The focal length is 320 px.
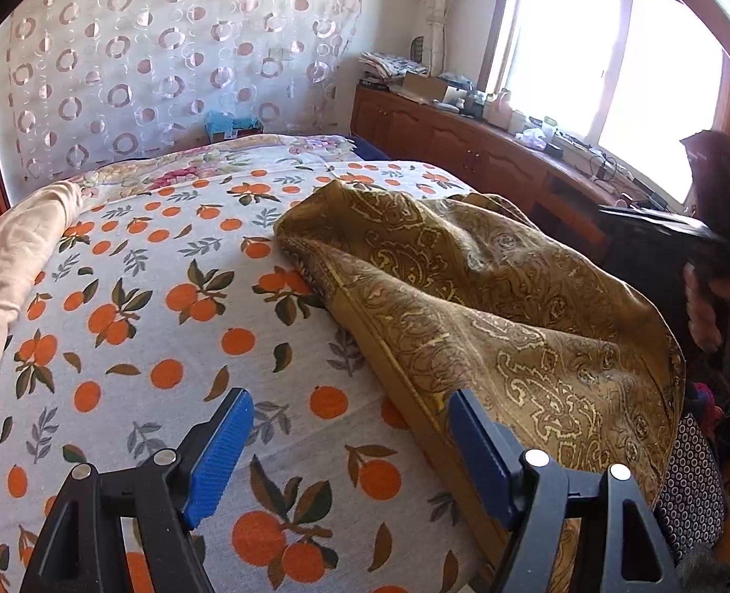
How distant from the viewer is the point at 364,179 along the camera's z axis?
0.370 metres

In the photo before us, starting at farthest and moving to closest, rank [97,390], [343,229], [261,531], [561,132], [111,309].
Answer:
[561,132]
[343,229]
[111,309]
[97,390]
[261,531]

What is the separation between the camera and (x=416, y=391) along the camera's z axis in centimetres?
14.0

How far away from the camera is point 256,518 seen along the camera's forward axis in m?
0.105

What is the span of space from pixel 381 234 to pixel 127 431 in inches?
8.09

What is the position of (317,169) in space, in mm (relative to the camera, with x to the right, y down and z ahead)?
(-58, -158, 370)

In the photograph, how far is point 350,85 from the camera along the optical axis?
5.950ft

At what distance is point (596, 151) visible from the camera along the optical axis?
3.782ft

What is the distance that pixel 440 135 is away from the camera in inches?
58.42

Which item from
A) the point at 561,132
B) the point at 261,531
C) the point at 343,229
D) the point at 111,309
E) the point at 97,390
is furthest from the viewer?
the point at 561,132

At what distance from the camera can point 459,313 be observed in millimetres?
169

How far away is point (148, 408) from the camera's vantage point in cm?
12.7

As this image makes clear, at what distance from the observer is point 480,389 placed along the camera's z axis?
0.449ft

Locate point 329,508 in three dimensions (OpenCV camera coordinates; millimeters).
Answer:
(-15, 92, 115)

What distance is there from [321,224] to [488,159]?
1.374 meters

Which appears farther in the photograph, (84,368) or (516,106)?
(516,106)

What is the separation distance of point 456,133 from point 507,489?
1653 millimetres

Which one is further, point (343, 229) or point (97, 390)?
point (343, 229)

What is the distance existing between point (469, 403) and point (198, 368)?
0.136 meters

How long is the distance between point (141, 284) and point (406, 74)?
1.956 meters

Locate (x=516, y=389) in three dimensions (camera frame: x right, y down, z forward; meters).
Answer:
(0.080, 0.048, 0.148)

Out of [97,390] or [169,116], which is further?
[169,116]
